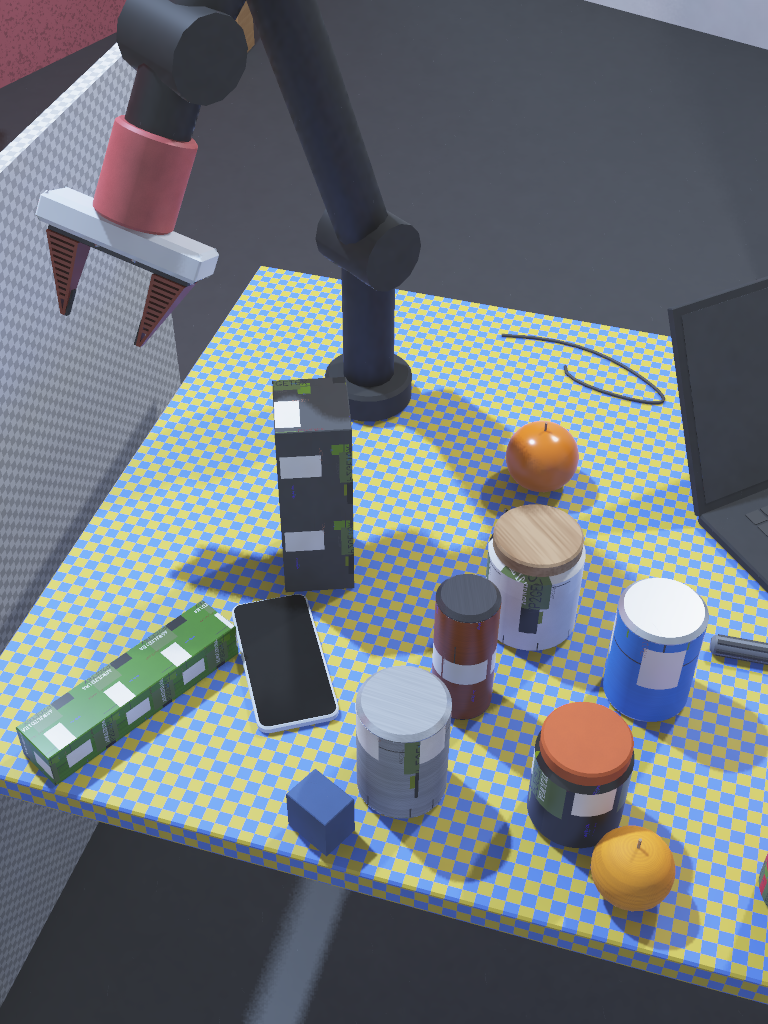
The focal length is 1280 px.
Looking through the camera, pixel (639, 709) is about 1091 mm away.
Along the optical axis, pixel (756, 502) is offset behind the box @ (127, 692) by 211 mm.
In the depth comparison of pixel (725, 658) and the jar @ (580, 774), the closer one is the jar @ (580, 774).
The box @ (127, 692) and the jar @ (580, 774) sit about 385 mm from each other.
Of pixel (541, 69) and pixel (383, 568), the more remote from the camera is pixel (541, 69).
